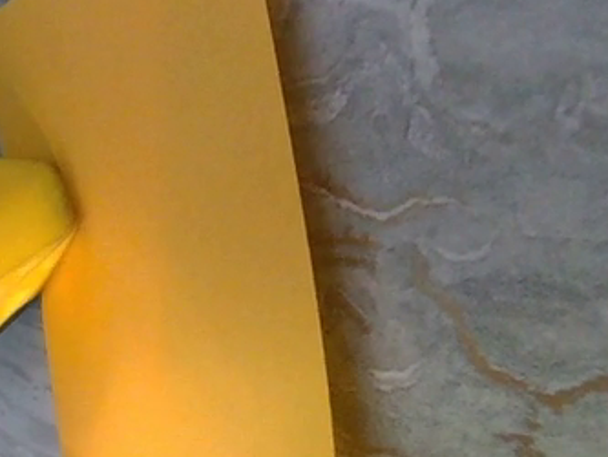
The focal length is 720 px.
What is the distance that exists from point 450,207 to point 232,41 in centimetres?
3.9

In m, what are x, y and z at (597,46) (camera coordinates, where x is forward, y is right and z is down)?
(0.067, 0.027, -0.017)

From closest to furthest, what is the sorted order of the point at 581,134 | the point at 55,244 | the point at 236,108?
the point at 581,134, the point at 236,108, the point at 55,244

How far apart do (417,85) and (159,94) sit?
4.7 cm

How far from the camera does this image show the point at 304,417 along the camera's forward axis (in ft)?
0.338

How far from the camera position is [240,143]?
0.102 meters

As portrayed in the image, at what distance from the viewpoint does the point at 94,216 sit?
0.135 m

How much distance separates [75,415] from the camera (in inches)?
6.22

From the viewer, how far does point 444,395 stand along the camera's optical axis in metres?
0.087

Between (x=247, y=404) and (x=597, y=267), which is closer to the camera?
(x=597, y=267)

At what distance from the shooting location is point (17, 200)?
0.434 ft

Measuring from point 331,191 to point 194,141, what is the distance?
0.085 feet

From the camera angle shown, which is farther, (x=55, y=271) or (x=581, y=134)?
(x=55, y=271)

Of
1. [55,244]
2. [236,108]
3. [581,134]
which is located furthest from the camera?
[55,244]

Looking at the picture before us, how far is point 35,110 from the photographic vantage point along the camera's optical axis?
0.472ft

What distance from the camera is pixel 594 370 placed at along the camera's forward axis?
73 millimetres

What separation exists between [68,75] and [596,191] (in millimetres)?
98

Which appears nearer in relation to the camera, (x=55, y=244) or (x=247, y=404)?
(x=247, y=404)

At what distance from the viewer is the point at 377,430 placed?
0.097m

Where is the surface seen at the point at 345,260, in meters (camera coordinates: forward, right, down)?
(0.095, 0.006, 0.004)

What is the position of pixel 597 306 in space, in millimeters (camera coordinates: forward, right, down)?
(71, 30, 8)

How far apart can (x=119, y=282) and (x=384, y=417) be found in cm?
6.0

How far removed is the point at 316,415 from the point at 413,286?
27 millimetres
